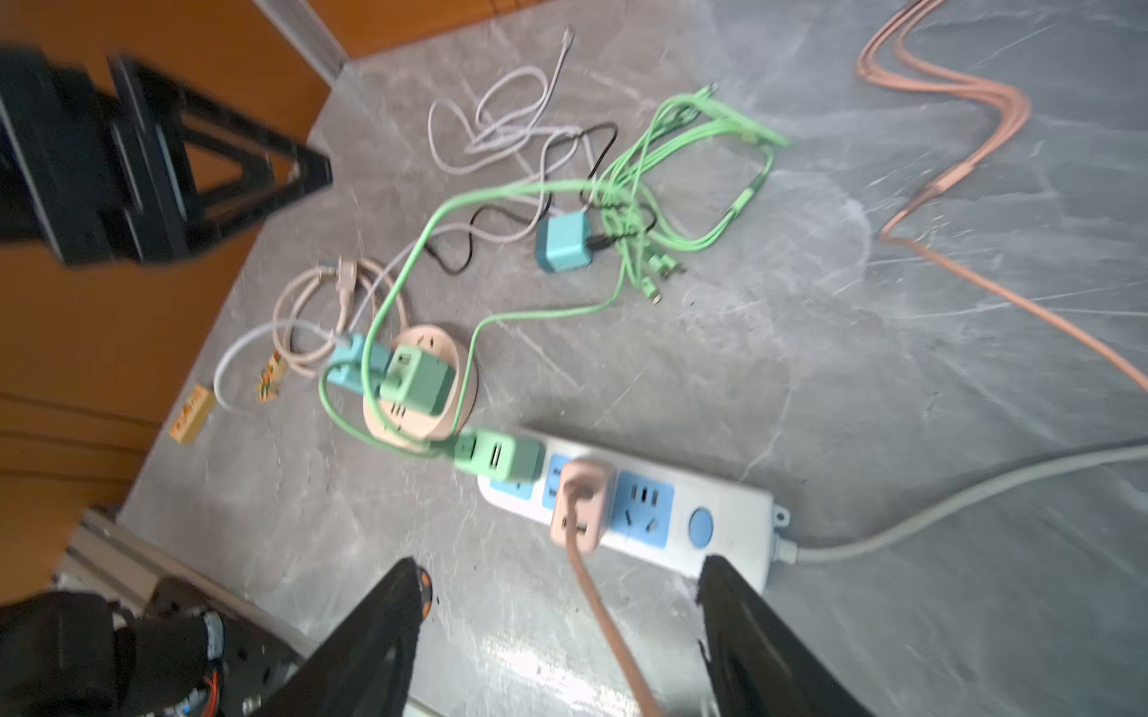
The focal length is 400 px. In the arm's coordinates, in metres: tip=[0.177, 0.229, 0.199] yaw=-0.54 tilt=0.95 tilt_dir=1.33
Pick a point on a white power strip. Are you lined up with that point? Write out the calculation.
White power strip: pixel (683, 516)
Going straight down, the gripper lands at: (664, 552)
Gap right in the image ≈ 0.013 m
Gap up in the image ≈ 0.017 m
Image right, in the arm's axes = (cos(yaw), sin(yaw)) = (cos(-0.54), sin(-0.54)) = (0.858, -0.514)
Image up, in the arm's axes = (-sin(yaw), cos(yaw)) = (0.514, 0.858)
Move = gap right * image right + gap up * image up = 0.013 * (0.858, -0.514) + 0.017 * (0.514, 0.858) = (0.020, 0.008) m
Target = tip + move = (0.177, 0.229) + (0.020, 0.008) = (0.197, 0.237) m
Length of the move = sqrt(0.020^2 + 0.008^2) = 0.022 m
Lined up (within 0.02 m)? 0.022 >= 0.02, so no
